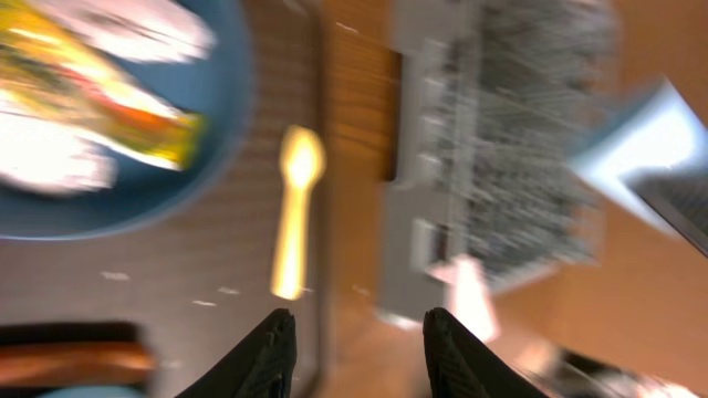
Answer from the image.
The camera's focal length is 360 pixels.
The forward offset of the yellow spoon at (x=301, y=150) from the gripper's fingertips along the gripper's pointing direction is 25 cm.
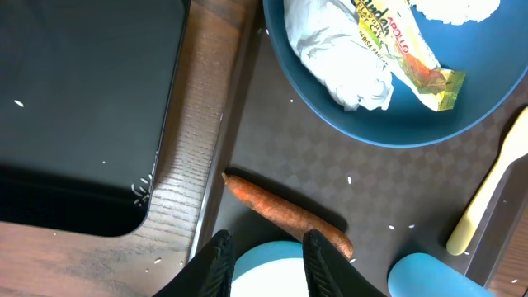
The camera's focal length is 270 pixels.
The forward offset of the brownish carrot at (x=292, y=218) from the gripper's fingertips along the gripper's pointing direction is 10 cm.
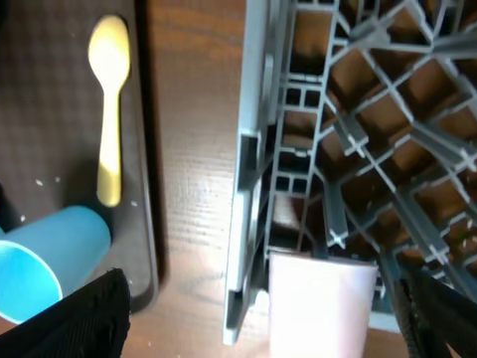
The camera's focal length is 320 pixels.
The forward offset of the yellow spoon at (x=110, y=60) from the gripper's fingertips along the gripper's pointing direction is 19 cm.
